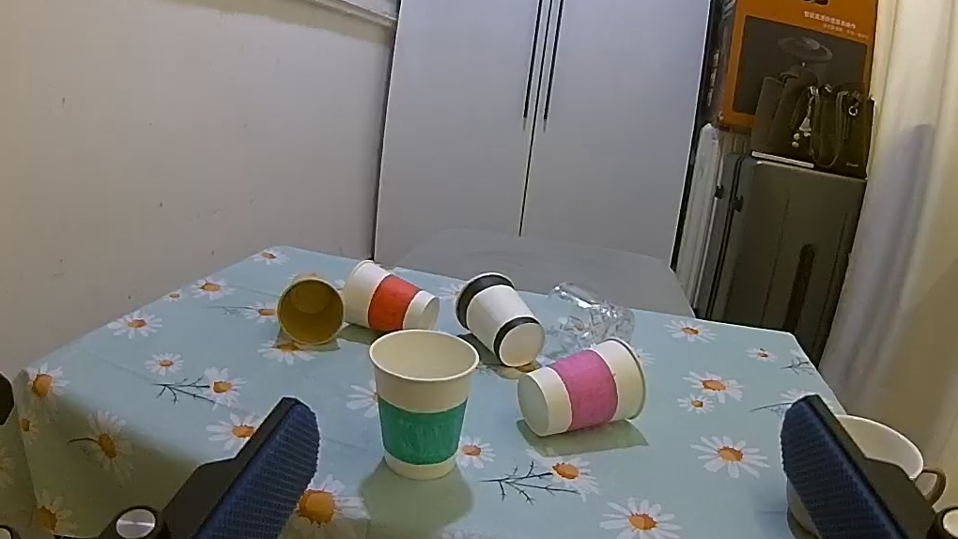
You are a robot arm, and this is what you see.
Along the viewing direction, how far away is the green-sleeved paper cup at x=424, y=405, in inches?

14.0 in

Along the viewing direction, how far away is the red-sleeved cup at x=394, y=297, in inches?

23.1 in

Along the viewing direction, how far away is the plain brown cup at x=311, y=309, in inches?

22.3 in

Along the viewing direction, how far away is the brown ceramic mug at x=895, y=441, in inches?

14.4 in

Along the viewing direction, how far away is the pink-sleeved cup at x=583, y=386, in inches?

17.9 in

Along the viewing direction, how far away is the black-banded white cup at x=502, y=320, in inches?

22.6 in

